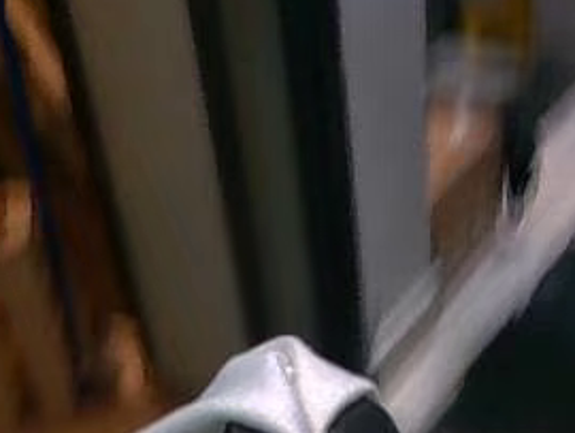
Tell me the distance from the viewpoint to the surface at [318, 180]. Report lengths in centimeters.
~102.3 centimetres.
the depth at the surface at [341, 263]? Report lengths in centimeters.
~106.3 centimetres.
Where along the depth axis is the surface at [318, 271], counting from the camera? Report lengths in centimeters.
~107.7 centimetres.
Find the distance between the surface at [380, 414] and the camera. Report lengths in centimeters.
~9.6 centimetres.
Say which is nearer to the lens: the surface at [243, 84] or the surface at [28, 391].
The surface at [243, 84].
Give me the depth of the surface at [214, 41]. Report lengths in centimeters.
~87.7 centimetres.
